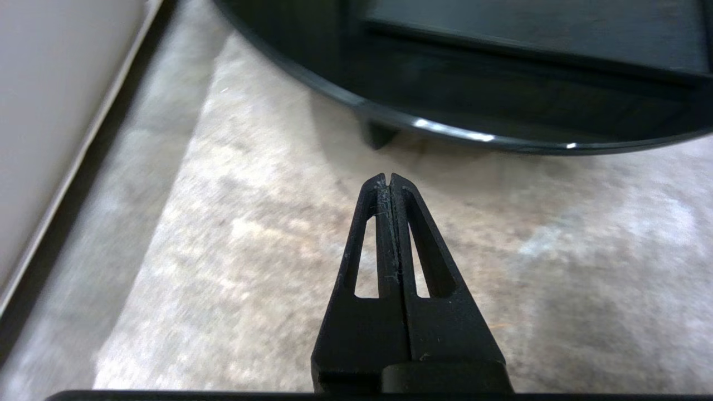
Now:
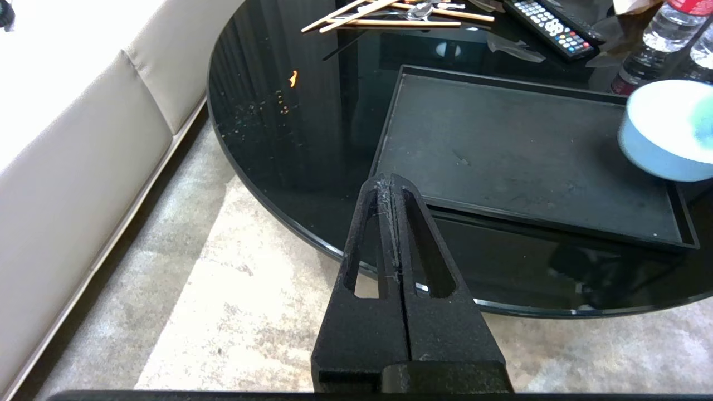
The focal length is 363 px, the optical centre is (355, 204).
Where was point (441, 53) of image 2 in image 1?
out of view
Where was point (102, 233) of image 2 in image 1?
[87, 105]
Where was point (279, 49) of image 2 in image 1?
out of view
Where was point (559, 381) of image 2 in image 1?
[548, 246]
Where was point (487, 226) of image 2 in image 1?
[494, 63]
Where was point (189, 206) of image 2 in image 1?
[176, 83]
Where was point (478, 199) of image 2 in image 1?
[487, 33]
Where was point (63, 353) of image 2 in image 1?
[72, 228]
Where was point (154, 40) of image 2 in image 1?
out of view
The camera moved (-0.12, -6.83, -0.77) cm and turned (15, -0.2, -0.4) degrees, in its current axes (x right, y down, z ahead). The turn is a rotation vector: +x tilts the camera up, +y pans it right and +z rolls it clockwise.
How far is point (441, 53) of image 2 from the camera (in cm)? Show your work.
In image 1: out of view, so can't triangulate
Estimated depth ≈ 59.1 cm
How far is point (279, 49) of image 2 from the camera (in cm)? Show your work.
In image 1: out of view, so can't triangulate
Estimated depth ≈ 60.1 cm
